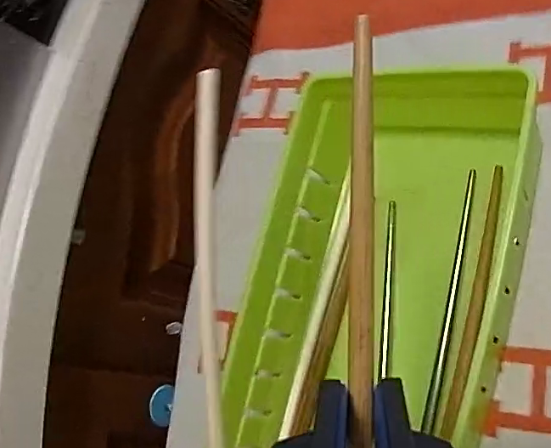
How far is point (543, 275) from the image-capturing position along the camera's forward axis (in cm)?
19.8

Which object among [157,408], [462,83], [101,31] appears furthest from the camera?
[157,408]

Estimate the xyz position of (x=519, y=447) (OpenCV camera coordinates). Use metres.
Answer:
(0.098, 0.092, 0.183)

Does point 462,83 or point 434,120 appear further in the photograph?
point 434,120

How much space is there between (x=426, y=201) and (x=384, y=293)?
0.160 ft

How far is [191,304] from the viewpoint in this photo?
0.32 metres

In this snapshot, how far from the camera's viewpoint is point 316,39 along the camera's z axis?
0.32 meters

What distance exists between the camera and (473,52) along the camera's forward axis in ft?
0.82

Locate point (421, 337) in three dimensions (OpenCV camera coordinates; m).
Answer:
(0.065, 0.051, 0.224)

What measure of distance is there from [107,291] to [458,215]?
27.6cm

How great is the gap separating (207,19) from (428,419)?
1.367 feet

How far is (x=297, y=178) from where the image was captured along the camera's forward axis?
255 mm

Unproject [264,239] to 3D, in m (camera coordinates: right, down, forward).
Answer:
(-0.005, 0.007, 0.244)

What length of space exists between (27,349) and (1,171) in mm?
141

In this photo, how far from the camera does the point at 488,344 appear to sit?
0.17 metres

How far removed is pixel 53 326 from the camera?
1.152 feet

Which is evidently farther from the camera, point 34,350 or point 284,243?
point 34,350

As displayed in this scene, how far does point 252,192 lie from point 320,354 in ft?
0.36

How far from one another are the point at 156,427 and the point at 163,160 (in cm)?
22.7

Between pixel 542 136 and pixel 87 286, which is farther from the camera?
pixel 87 286

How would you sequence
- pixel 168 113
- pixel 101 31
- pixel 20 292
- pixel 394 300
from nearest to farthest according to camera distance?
pixel 394 300 < pixel 20 292 < pixel 101 31 < pixel 168 113

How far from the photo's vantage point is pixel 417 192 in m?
0.25

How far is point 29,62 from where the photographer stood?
1.247 feet
